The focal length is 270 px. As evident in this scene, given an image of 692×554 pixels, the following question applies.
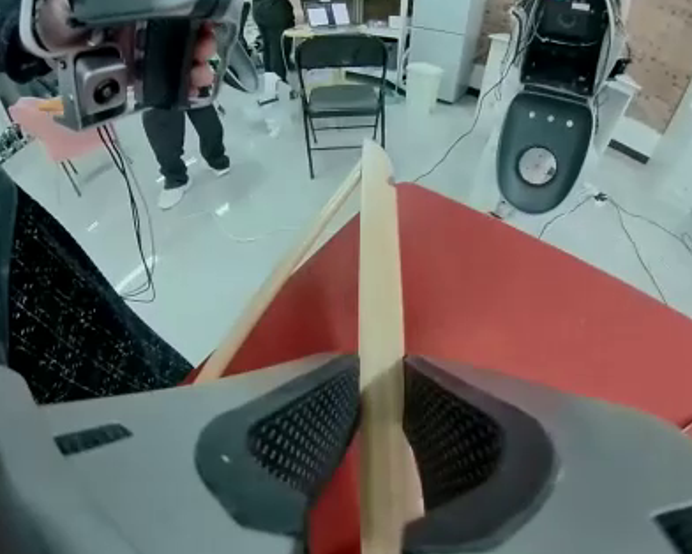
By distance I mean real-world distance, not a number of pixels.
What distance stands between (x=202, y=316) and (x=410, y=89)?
2.449 meters

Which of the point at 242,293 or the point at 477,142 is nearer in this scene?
the point at 242,293

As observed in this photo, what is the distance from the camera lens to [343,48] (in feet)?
3.259

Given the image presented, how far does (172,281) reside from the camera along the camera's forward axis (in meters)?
1.283

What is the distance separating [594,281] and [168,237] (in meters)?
1.785

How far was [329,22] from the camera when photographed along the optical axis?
1.449 metres

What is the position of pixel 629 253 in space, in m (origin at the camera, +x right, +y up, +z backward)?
(1.774, 0.059, -1.157)

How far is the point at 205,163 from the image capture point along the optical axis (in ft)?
5.921

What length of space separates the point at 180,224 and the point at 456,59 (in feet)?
8.795

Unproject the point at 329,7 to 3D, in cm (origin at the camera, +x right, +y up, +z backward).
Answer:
(-19.5, 196.4, -138.5)

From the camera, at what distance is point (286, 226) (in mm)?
1438

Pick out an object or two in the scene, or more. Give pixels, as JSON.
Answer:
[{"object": "wooden hanger", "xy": [378, 290]}]

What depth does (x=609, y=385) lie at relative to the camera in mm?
140

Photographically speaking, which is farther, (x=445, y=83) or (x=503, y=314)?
(x=445, y=83)

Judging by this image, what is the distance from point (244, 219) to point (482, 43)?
303.4 cm

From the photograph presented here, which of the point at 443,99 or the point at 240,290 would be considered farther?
the point at 443,99

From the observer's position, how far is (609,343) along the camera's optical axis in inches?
6.20

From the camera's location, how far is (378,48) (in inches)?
39.29
